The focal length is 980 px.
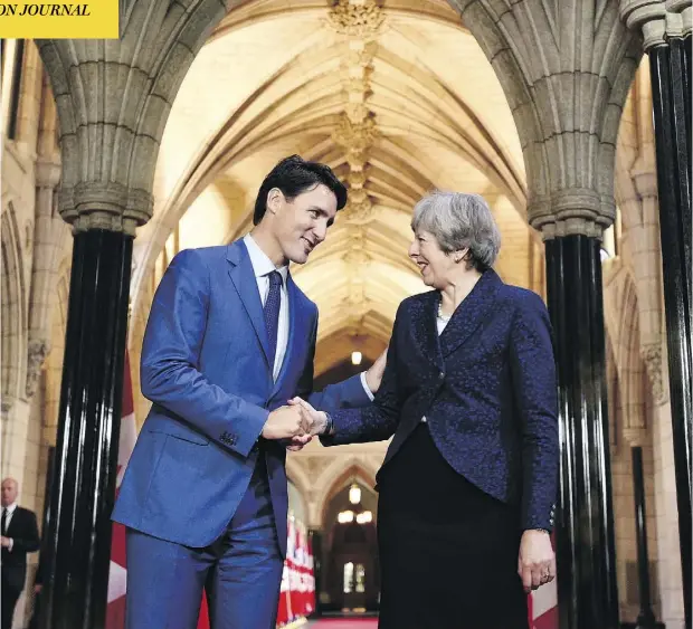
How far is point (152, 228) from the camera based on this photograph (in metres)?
13.8

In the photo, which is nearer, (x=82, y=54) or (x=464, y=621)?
(x=464, y=621)

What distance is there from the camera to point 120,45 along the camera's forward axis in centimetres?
758

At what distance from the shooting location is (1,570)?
24.4ft

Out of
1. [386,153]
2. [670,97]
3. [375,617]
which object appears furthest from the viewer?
[375,617]

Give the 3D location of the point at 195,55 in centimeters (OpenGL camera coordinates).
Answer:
(-124, 212, -805)

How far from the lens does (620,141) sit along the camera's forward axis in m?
12.6

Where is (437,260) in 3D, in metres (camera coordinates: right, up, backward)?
(0.21, 0.12, -2.23)

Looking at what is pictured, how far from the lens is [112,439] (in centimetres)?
700

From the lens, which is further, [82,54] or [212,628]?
[82,54]

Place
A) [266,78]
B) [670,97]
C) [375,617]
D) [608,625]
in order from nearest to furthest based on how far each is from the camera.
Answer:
[670,97] < [608,625] < [266,78] < [375,617]

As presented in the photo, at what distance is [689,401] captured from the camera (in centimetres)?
501

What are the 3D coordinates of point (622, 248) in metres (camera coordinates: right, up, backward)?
(3.88, 0.93, -13.87)

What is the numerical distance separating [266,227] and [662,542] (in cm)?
1276

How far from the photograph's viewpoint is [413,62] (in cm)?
1402

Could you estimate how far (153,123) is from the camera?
302 inches

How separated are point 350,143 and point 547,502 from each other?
597 inches

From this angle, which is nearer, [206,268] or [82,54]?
[206,268]

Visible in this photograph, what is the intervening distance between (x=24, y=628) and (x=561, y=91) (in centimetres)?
1008

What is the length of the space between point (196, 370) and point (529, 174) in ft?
19.4

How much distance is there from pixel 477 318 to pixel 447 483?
366 mm

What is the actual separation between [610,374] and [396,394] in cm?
1451

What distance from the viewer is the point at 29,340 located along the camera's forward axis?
11.9 metres
